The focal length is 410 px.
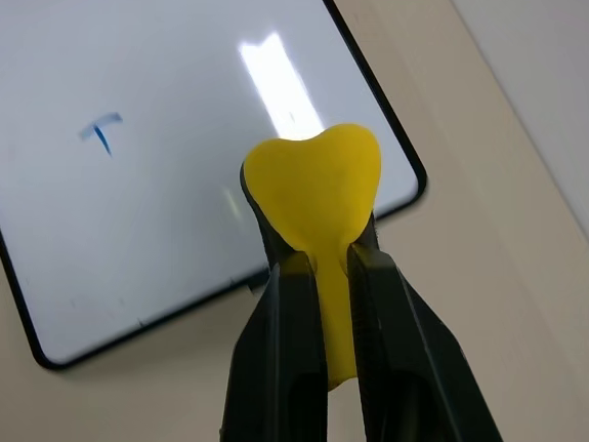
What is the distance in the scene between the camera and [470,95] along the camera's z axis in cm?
26.3

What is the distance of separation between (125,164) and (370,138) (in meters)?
0.14

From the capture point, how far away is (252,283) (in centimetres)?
19.4

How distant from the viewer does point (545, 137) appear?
263 mm

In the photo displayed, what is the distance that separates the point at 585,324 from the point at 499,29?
7.83 inches

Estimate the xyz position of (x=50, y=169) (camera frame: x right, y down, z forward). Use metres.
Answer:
(-0.127, -0.027, 0.208)

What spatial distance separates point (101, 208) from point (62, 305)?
5.2cm

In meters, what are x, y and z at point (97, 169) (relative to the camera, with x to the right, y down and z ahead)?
(-0.102, -0.026, 0.207)

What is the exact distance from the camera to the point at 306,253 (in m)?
0.10

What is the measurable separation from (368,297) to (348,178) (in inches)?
1.64

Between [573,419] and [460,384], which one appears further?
[573,419]

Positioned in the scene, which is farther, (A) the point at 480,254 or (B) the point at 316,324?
(A) the point at 480,254

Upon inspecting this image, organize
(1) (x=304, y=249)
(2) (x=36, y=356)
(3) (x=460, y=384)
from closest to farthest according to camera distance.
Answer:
(3) (x=460, y=384) < (1) (x=304, y=249) < (2) (x=36, y=356)

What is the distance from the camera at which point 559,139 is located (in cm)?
26.3

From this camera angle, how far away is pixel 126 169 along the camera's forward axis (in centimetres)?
20.7

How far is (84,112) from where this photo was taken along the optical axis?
21.1cm

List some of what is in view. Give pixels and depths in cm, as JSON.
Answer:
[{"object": "eraser", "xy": [316, 192], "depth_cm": 10.6}, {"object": "drawing", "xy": [96, 130], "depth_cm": 21.0}]

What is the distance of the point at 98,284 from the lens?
199mm
